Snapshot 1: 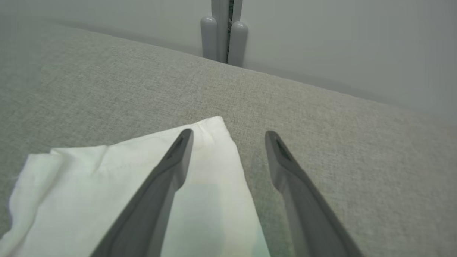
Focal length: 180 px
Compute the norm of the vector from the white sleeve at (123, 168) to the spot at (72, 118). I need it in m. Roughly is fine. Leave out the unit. 0.06
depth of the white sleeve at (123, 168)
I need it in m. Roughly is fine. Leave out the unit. 0.12
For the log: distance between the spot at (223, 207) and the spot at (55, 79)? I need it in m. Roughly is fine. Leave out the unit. 0.18
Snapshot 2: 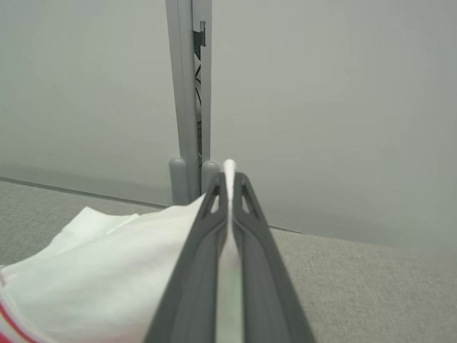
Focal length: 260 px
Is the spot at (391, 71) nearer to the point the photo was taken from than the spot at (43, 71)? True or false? true
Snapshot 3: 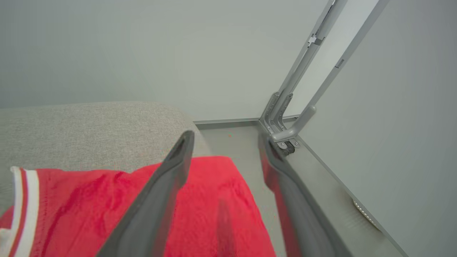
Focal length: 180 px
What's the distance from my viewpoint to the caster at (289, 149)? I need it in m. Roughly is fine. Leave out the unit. 0.77
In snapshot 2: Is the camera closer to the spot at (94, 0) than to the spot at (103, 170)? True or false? true
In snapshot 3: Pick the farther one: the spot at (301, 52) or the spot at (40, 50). spot at (301, 52)
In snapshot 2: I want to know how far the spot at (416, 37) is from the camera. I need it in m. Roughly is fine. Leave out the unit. 0.32
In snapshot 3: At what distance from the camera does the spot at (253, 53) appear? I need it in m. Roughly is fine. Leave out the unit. 0.63
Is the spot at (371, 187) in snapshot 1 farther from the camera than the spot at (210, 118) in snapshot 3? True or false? false
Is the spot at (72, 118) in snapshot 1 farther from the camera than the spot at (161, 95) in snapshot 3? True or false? false
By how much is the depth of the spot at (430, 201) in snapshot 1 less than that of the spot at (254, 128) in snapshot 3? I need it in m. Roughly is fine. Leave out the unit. 0.73
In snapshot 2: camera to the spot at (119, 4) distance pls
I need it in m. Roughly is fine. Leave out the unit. 0.37
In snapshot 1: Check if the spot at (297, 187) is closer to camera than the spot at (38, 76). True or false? true
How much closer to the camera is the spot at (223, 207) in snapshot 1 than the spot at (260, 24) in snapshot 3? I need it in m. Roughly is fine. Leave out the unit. 0.45
